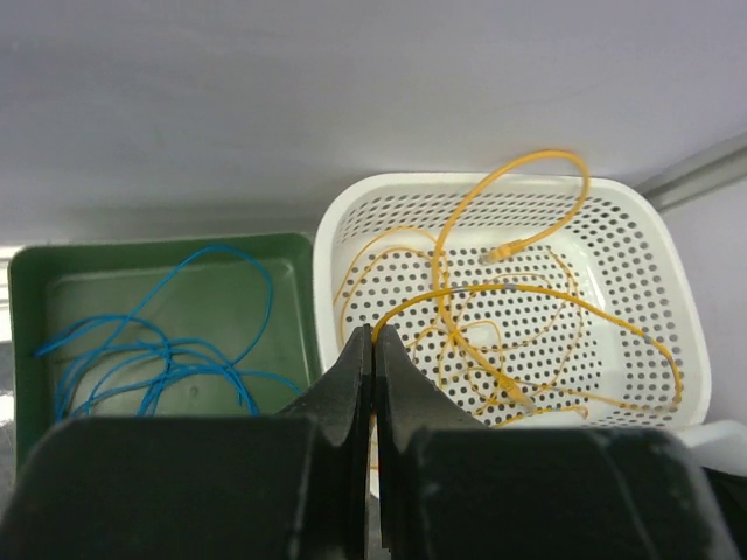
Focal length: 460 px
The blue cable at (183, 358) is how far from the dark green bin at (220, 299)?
5.1 cm
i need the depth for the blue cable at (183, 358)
33.1 cm
